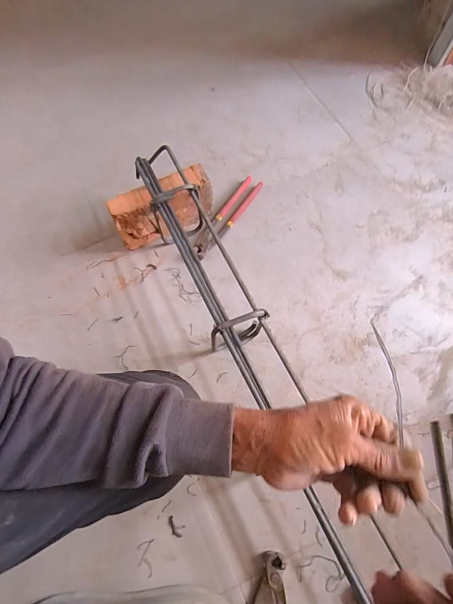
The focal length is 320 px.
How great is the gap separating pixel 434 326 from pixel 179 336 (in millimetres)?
453

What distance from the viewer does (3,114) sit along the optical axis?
0.83 m

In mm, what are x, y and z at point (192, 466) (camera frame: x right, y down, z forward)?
(-29, 135, 254)

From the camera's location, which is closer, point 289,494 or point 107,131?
point 289,494

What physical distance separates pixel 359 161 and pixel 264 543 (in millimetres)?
760

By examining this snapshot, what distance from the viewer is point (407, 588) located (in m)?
0.22

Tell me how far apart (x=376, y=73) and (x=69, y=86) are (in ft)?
2.55

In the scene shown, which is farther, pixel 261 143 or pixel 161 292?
pixel 261 143

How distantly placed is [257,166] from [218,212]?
0.17 m

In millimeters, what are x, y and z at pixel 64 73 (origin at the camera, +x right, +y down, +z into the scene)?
(-438, -605, 890)

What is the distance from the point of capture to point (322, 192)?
2.307 ft

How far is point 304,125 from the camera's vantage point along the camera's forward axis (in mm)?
780

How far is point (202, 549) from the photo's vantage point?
1.471 ft

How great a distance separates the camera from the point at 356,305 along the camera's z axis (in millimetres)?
610

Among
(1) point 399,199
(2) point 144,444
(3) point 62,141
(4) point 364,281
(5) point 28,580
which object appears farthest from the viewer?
(3) point 62,141

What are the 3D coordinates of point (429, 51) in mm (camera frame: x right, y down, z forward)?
(466, -572, 815)

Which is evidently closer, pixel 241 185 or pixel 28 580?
pixel 28 580

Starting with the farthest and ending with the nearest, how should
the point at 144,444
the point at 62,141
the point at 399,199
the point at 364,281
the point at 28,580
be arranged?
the point at 62,141 > the point at 399,199 > the point at 364,281 > the point at 28,580 > the point at 144,444

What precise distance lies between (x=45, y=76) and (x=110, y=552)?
1.11 metres

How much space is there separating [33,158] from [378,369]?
2.810 ft

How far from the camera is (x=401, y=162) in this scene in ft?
2.42

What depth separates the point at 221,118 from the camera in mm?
764

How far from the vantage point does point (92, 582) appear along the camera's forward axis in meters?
0.42
